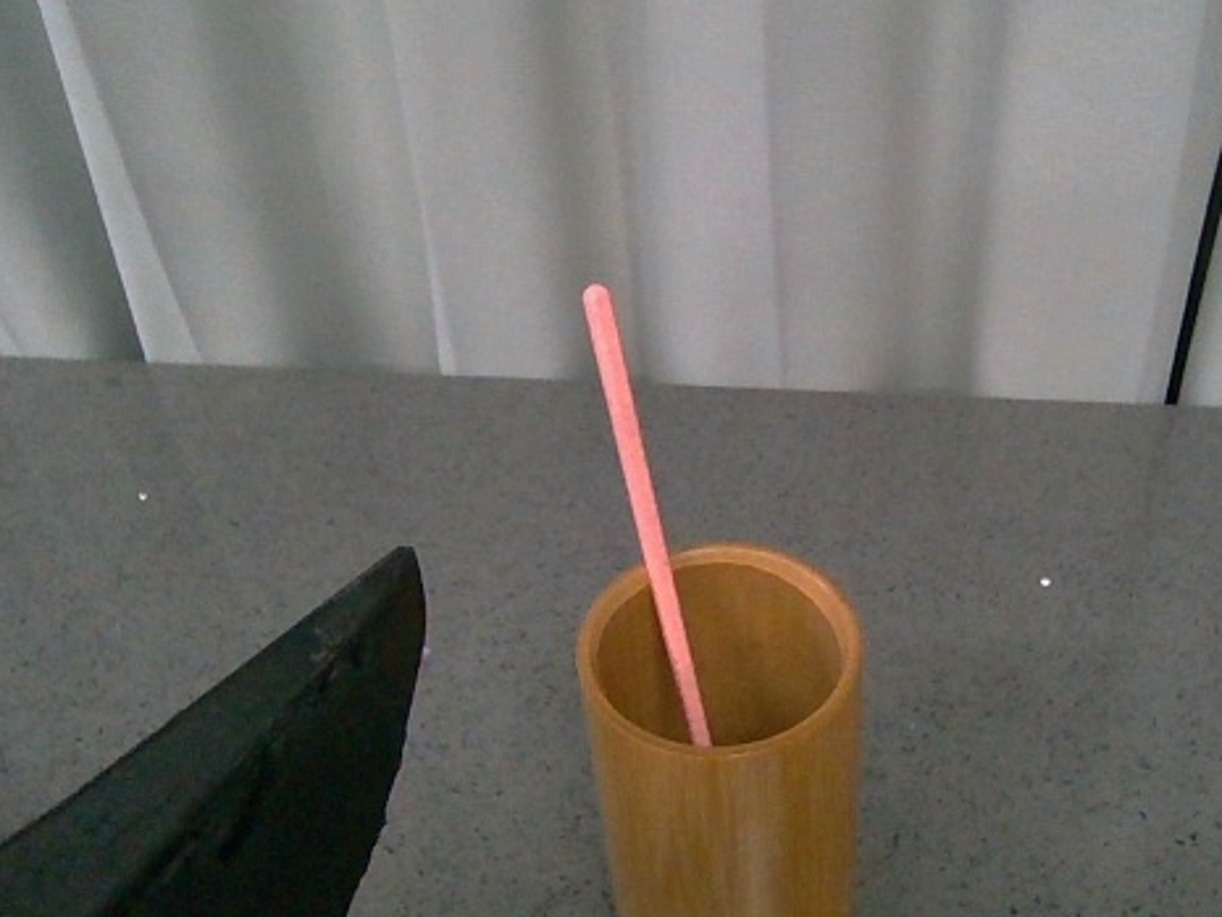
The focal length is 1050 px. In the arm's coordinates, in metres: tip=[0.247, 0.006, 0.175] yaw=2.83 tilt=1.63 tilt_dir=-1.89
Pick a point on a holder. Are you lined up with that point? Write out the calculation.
Holder: pixel (718, 821)
Spot straight below the gripper: below the picture
Error right in the picture: about -0.020 m
Error up in the picture: about 0.104 m
Picture right, in the arm's axes = (cos(yaw), sin(yaw)) = (cos(2.83), sin(2.83)) = (-0.952, 0.307)
Picture up, in the arm's axes = (-sin(yaw), cos(yaw)) = (-0.307, -0.952)
Move = error right * picture right + error up * picture up = -0.020 * (-0.952, 0.307) + 0.104 * (-0.307, -0.952) = (-0.013, -0.105) m
Target = tip + move = (0.247, 0.006) + (-0.013, -0.105) = (0.234, -0.099) m
Distance to move = sqrt((-0.013)^2 + (-0.105)^2) = 0.106 m
Lined up (within 0.02 m)? 0.106 >= 0.02, so no
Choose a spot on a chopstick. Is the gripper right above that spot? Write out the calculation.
Chopstick: pixel (629, 461)
Spot straight below the gripper: below the picture
Error right in the picture: about -0.045 m
Error up in the picture: about 0.180 m
Picture right, in the arm's axes = (cos(yaw), sin(yaw)) = (cos(2.83), sin(2.83)) = (-0.952, 0.307)
Picture up, in the arm's axes = (-sin(yaw), cos(yaw)) = (-0.307, -0.952)
Move = error right * picture right + error up * picture up = -0.045 * (-0.952, 0.307) + 0.180 * (-0.307, -0.952) = (-0.012, -0.185) m
Target = tip + move = (0.247, 0.006) + (-0.012, -0.185) = (0.235, -0.179) m
Distance to move = sqrt((-0.012)^2 + (-0.185)^2) = 0.185 m
Lined up (within 0.02 m)? 0.185 >= 0.02, so no
